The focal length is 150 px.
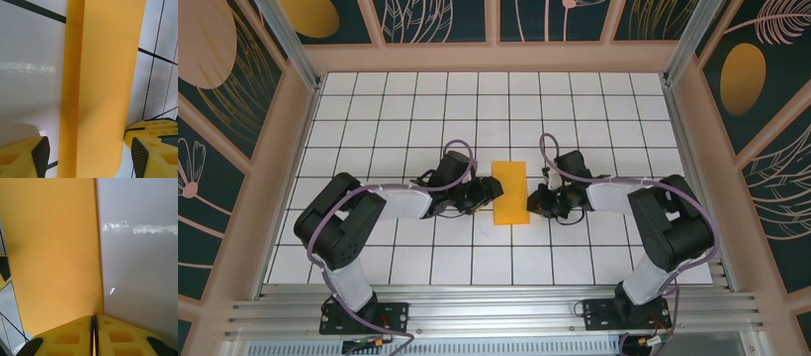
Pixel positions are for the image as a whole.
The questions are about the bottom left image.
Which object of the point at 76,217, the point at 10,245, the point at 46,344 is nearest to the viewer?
the point at 46,344

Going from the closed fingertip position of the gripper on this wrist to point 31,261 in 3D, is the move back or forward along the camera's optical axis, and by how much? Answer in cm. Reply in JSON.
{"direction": "forward", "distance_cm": 3.4}

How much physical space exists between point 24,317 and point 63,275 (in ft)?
0.364

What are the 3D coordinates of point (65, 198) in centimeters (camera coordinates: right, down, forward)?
(-1.4, -4.0, 8.4)

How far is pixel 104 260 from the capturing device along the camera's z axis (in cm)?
8.0

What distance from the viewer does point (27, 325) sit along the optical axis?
17.9 centimetres

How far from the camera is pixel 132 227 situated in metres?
0.065

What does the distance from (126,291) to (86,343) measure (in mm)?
32

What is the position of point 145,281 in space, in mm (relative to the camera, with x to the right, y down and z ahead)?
(27, 7, 68)

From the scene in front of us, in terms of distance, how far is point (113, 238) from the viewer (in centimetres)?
7.3

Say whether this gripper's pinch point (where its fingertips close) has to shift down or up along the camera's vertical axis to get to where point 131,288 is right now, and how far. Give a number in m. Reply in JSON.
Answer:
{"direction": "up", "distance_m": 0.025}

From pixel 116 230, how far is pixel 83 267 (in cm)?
3.1

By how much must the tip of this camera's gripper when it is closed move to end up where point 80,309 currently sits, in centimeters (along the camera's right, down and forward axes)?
(-0.9, -0.6, 0.9)

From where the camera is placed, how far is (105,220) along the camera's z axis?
7.4 cm

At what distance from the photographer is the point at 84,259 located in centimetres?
8.7

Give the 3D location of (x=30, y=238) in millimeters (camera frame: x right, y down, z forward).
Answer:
(-47, -23, 118)

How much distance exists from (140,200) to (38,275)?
0.098 m

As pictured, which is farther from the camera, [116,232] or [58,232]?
[58,232]

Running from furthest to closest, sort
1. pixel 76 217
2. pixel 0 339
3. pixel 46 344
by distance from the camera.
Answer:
1. pixel 0 339
2. pixel 76 217
3. pixel 46 344

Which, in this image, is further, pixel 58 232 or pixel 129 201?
pixel 58 232

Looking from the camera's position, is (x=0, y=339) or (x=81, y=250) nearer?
(x=81, y=250)

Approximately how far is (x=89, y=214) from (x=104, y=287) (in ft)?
0.135

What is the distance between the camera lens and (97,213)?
75 mm

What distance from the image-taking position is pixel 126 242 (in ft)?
0.226

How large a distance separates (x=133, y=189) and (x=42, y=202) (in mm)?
64

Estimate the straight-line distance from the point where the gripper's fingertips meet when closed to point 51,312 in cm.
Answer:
5.1

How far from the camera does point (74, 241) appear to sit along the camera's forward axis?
88 mm
